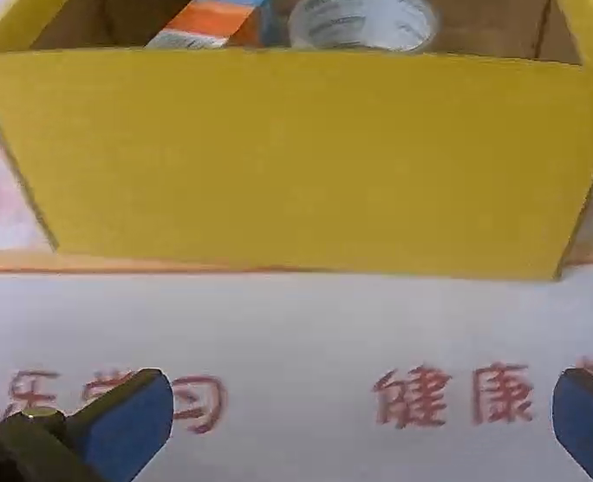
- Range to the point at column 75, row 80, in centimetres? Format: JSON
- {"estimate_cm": 22.1}
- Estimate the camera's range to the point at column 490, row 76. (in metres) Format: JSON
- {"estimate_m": 0.199}
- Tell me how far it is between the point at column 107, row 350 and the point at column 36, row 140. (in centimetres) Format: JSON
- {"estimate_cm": 9.5}
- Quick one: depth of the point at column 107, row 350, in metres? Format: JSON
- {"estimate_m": 0.275}
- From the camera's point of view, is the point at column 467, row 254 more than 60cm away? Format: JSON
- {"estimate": false}
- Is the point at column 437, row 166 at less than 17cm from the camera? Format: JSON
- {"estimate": false}
